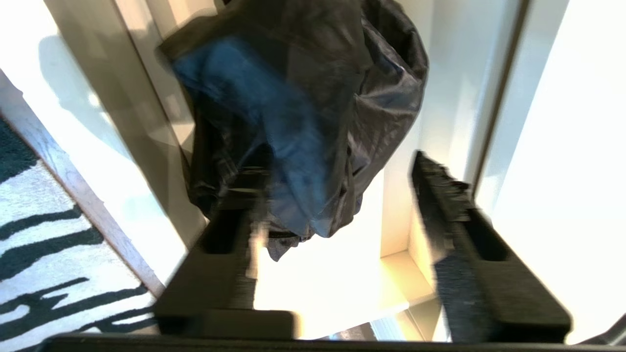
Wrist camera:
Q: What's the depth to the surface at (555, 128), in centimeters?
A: The surface at (555, 128) sits about 15.8 cm away.
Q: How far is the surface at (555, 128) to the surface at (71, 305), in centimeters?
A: My estimate is 88.2 cm.
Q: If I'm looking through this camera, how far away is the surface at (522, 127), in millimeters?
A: It's roughly 149 mm from the lens.
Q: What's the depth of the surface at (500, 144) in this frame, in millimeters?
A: The depth is 160 mm.
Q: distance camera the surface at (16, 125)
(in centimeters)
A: Depth: 45.7 cm.
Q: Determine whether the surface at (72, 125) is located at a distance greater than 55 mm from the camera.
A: yes
